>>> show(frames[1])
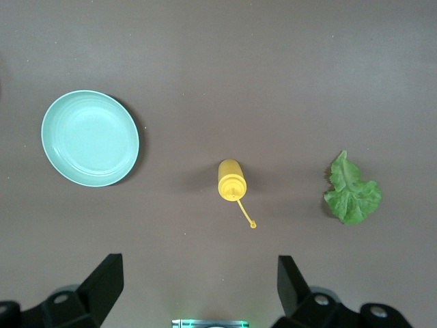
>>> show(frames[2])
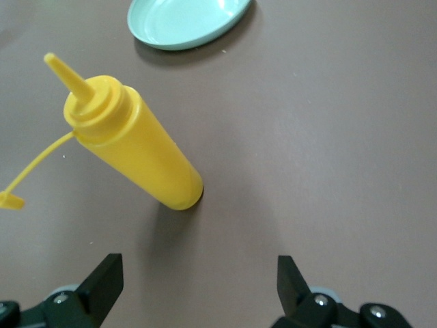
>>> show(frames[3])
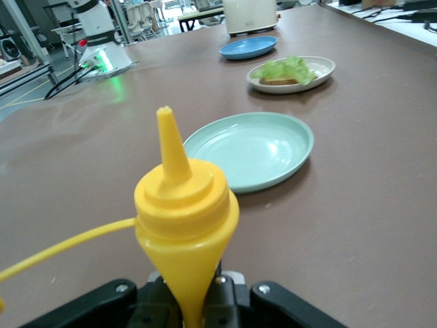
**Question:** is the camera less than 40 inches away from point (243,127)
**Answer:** yes

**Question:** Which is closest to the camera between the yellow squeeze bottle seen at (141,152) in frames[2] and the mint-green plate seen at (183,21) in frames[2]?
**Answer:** the yellow squeeze bottle

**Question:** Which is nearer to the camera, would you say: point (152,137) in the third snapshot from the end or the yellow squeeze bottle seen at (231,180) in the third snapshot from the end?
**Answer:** the yellow squeeze bottle seen at (231,180) in the third snapshot from the end

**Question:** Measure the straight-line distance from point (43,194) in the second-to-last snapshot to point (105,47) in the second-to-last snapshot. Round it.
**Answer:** approximately 10 inches

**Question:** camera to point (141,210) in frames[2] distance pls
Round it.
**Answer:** approximately 11 inches

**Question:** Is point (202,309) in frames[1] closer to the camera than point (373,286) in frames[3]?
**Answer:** no

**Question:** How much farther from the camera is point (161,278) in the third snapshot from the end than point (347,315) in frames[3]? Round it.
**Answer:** 17 inches

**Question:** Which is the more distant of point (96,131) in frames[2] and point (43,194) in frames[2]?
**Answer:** point (43,194) in frames[2]

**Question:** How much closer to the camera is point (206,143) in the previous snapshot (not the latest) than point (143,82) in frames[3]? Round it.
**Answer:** 22 inches

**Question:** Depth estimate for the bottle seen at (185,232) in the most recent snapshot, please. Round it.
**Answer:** approximately 4 inches

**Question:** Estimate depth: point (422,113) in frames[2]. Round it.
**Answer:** approximately 10 inches

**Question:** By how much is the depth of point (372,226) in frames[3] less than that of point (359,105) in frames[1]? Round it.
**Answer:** 11 inches

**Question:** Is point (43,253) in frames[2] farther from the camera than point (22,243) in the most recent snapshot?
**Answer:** no

